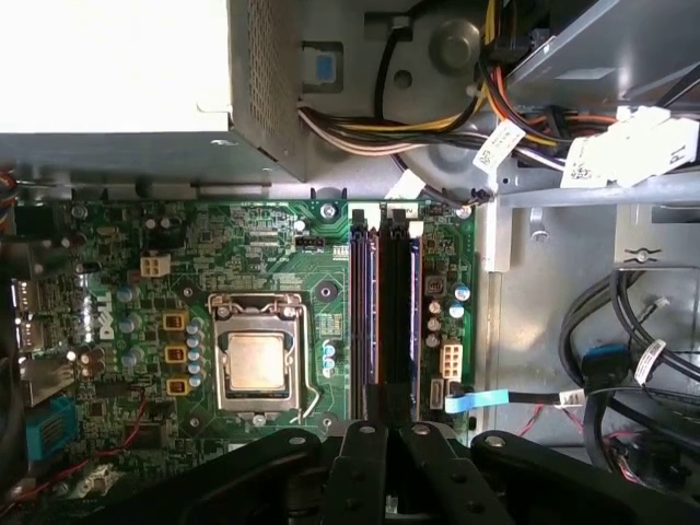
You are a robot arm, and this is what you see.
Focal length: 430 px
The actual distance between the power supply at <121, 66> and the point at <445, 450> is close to 11.2 centimeters.
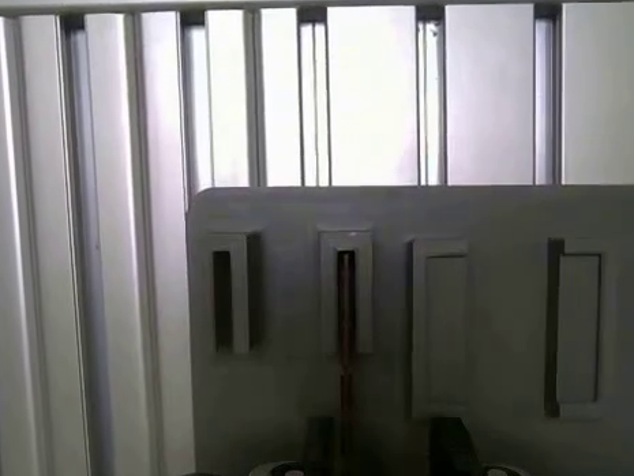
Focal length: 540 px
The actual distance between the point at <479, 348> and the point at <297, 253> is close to 6.8 centimeters.
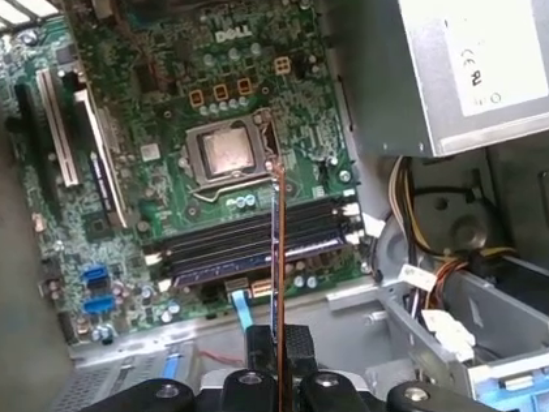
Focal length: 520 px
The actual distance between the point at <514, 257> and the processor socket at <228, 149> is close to 21.4 centimeters.
